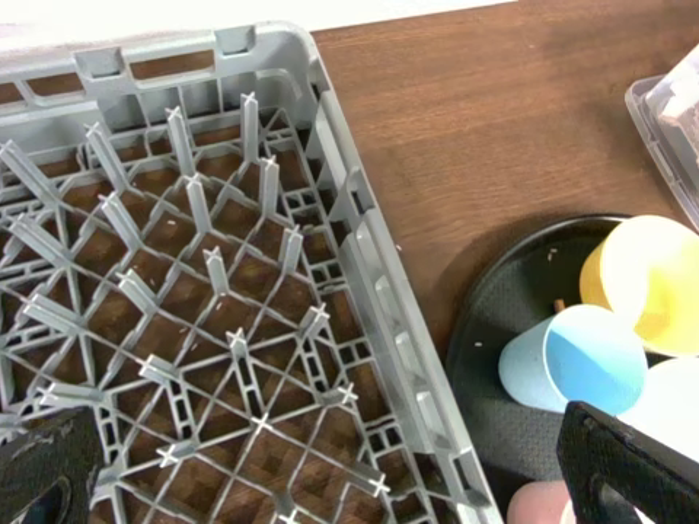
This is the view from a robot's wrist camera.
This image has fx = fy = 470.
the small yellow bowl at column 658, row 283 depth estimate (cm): 44.3
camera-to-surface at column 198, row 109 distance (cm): 40.2
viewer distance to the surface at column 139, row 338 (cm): 34.7
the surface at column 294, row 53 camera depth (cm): 36.1
